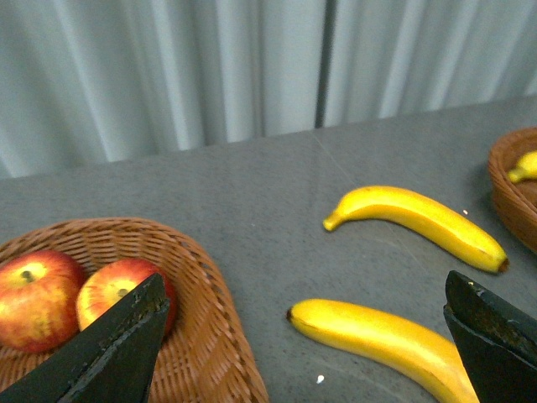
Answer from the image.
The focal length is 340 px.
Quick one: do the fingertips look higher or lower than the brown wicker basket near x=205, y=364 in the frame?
In the frame, the fingertips appear higher than the brown wicker basket near x=205, y=364.
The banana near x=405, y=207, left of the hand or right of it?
Confirmed: right.
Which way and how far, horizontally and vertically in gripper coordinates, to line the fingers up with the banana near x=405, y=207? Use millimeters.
The sideways and vertical offset from the gripper's axis to the banana near x=405, y=207 is 151 mm to the right and 126 mm down.
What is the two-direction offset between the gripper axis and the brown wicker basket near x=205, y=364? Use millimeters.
The gripper should go 55 mm to the left and 156 mm down.
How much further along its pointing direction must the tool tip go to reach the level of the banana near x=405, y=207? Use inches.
Looks like 10.1 in.
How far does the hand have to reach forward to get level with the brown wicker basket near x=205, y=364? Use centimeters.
About 7.8 cm.
